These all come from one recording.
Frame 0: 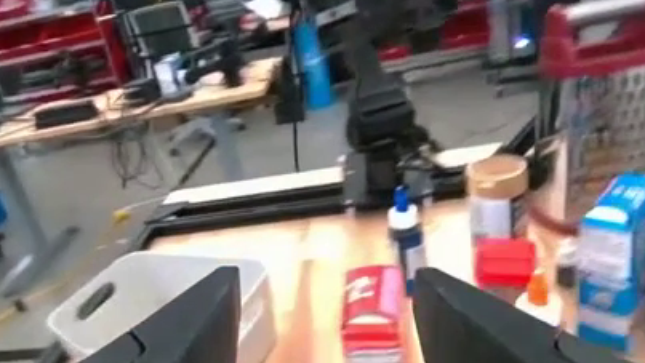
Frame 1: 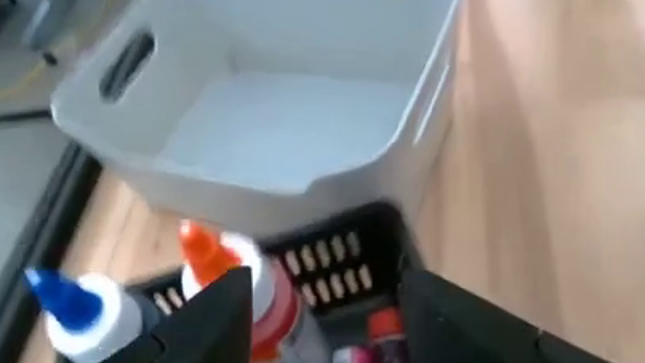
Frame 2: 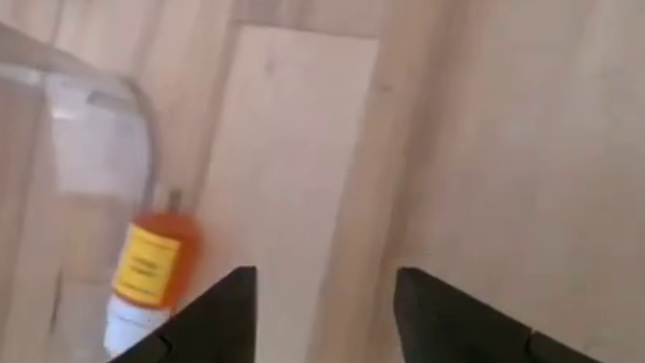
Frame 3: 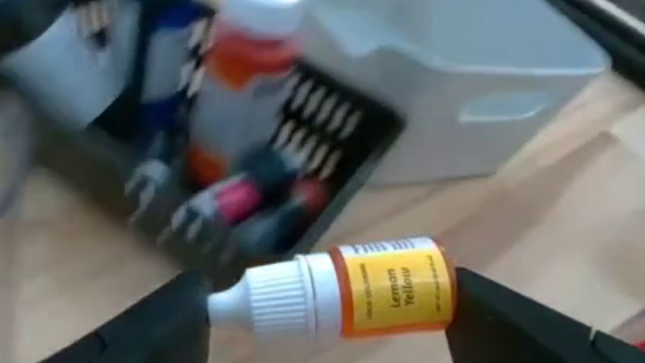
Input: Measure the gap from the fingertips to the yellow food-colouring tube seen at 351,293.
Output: 1.4cm
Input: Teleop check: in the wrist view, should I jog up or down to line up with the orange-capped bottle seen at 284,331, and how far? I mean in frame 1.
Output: down by 4.5cm
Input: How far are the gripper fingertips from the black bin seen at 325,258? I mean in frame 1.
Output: 11.6cm
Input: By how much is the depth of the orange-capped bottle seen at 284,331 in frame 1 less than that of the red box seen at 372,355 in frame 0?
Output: 16.1cm
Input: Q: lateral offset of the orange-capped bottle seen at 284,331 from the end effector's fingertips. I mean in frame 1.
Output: left by 1.0cm
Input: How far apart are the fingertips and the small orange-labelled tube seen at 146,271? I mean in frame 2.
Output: 5.3cm
